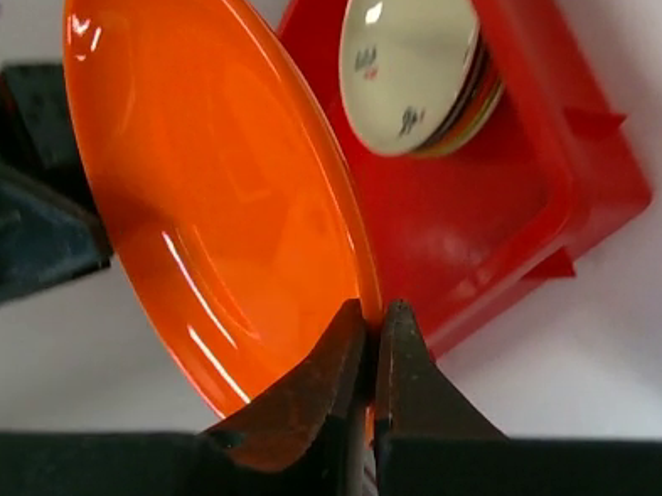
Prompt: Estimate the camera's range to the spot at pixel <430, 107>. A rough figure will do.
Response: about 40 centimetres

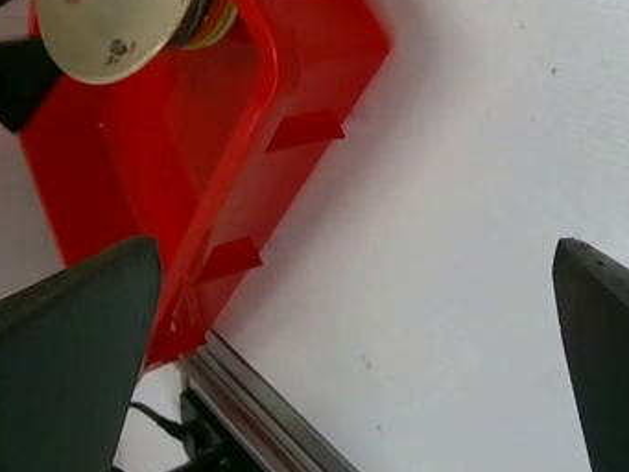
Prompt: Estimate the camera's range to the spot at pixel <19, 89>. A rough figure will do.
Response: about 47 centimetres

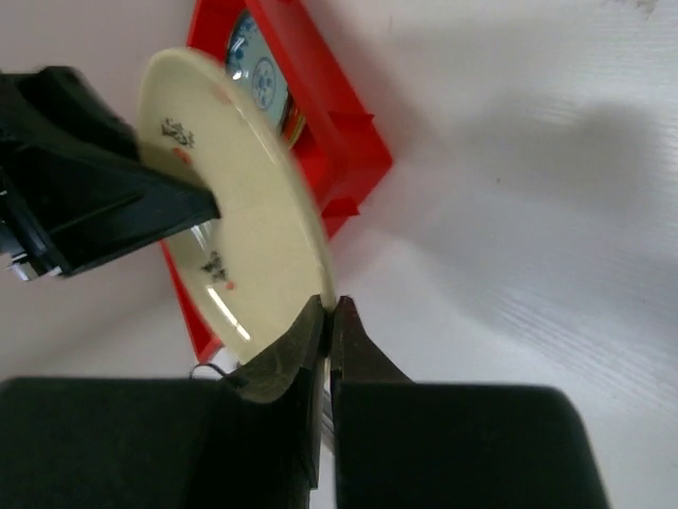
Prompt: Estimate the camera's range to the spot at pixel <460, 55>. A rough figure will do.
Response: about 29 centimetres

